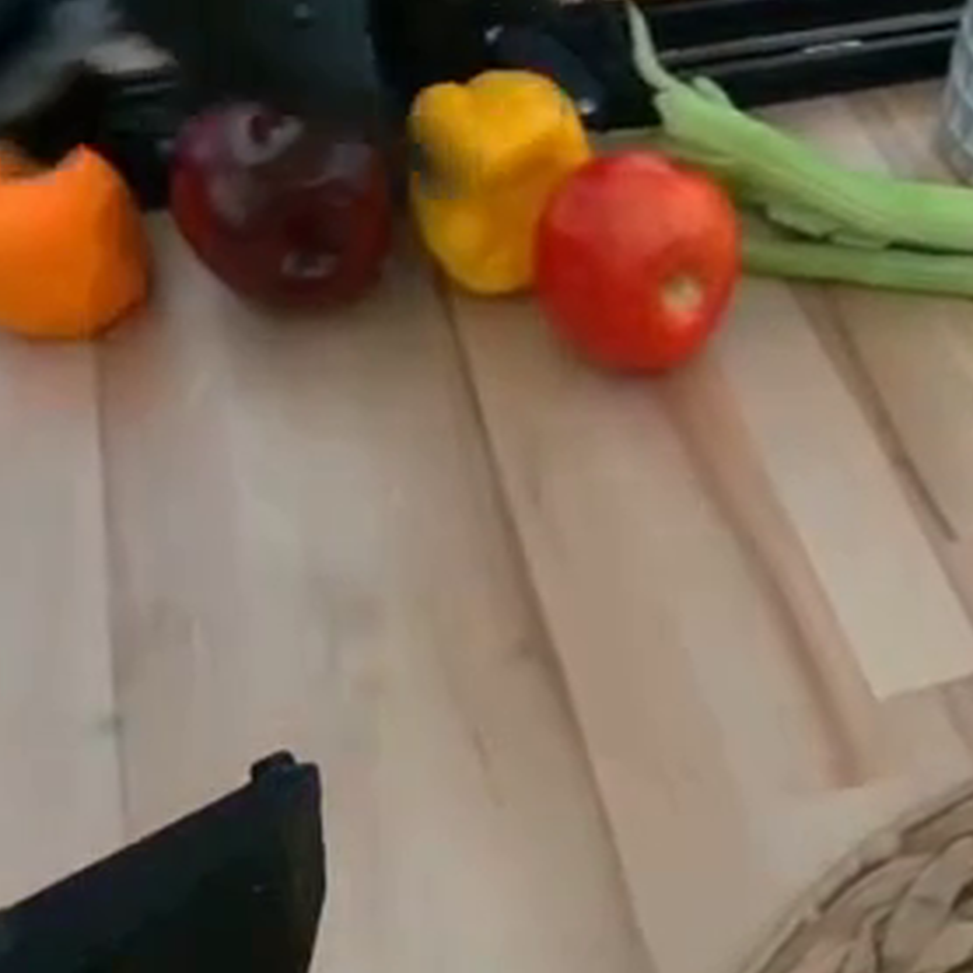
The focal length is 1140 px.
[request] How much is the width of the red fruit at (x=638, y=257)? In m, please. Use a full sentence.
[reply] To fit around the red fruit at (x=638, y=257), the fingers should spread 0.072 m.
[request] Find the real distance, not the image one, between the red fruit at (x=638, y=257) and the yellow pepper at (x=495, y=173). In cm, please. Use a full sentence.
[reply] The 3D distance between the red fruit at (x=638, y=257) and the yellow pepper at (x=495, y=173) comes to 7.1 cm.
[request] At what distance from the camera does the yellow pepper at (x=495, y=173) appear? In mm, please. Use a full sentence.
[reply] The yellow pepper at (x=495, y=173) has a depth from the camera of 414 mm.
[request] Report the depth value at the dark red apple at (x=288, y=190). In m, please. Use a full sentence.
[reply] The depth of the dark red apple at (x=288, y=190) is 0.408 m.
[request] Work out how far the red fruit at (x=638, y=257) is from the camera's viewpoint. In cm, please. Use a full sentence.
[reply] In camera coordinates, the red fruit at (x=638, y=257) has a depth of 38.7 cm.
